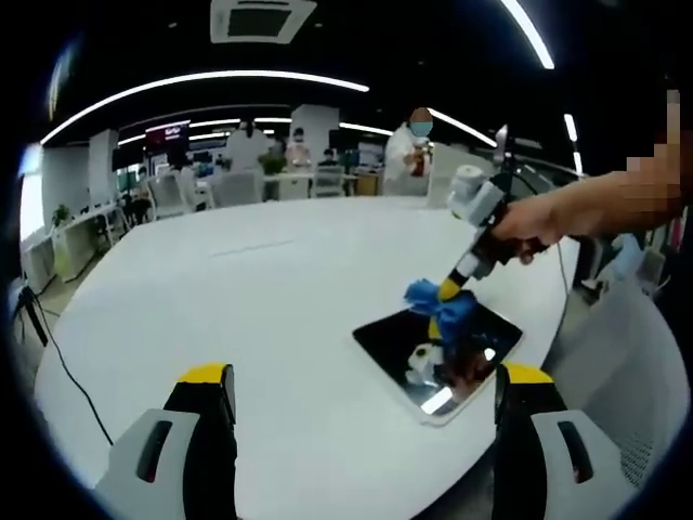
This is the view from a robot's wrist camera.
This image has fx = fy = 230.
depth at pixel (539, 172): 4.45 meters
farther item, pixel (392, 203) vs pixel (212, 165): pixel (212, 165)
pixel (538, 161) z distance from camera: 4.37 meters
deeper object, pixel (384, 129) vs pixel (296, 164): pixel (384, 129)
depth of pixel (330, 138): 3.78 meters
dist pixel (296, 164) to pixel (384, 129): 2.92 meters
